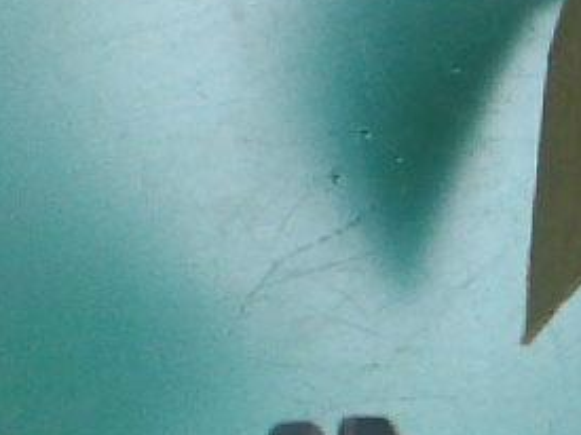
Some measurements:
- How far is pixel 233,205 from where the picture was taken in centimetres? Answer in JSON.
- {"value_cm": 26.6}
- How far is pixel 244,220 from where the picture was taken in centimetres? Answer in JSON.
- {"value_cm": 26.6}
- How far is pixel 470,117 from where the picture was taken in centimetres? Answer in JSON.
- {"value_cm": 27.7}
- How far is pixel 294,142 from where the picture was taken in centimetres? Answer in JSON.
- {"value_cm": 26.9}
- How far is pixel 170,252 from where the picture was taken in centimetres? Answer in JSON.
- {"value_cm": 26.3}
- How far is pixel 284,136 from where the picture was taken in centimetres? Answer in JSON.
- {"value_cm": 26.8}
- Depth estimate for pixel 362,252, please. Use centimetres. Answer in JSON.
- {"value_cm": 27.1}
